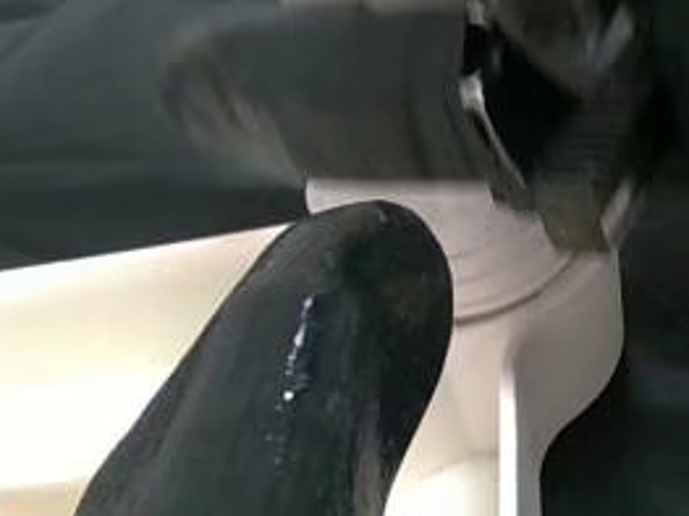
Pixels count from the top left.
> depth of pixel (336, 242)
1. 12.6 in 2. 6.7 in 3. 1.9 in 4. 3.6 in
4
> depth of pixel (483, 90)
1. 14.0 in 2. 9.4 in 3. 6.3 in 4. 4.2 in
4
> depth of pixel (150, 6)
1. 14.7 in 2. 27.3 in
1
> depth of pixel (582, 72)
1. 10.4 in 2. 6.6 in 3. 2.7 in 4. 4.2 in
4
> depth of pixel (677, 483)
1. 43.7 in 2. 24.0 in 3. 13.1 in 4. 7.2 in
4
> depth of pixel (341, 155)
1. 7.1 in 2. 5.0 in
2
